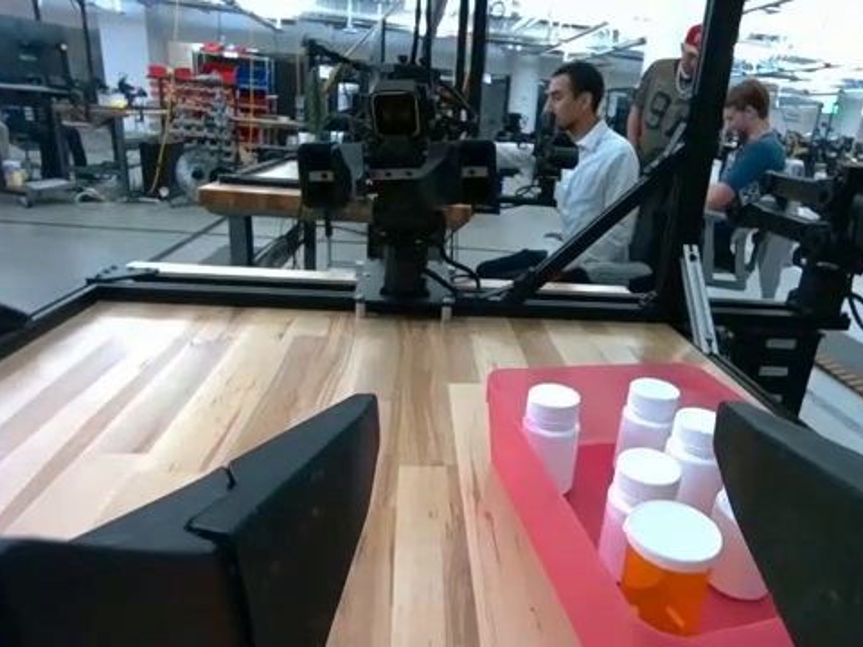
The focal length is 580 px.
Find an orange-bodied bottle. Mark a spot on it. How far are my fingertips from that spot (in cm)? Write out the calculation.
Where the fingertips would meet: pixel (558, 431), depth ≈ 11.0 cm
Orange-bodied bottle: pixel (673, 532), depth ≈ 28.6 cm
Ahead = object depth - fingertip depth = 28.6 - 11.0 = 17.6 cm
Right of the fingertips ≈ 7.3 cm
Down from the fingertips ≈ 8.2 cm
Distance = sqrt(ahead^2 + right^2 + down^2) = sqrt(17.6^2 + 7.3^2 + 8.2^2) = 20.7 cm
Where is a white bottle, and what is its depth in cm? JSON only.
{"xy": [646, 482], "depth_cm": 31.6}
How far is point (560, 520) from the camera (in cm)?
31.7
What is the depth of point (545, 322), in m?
0.78
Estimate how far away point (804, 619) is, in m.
0.08
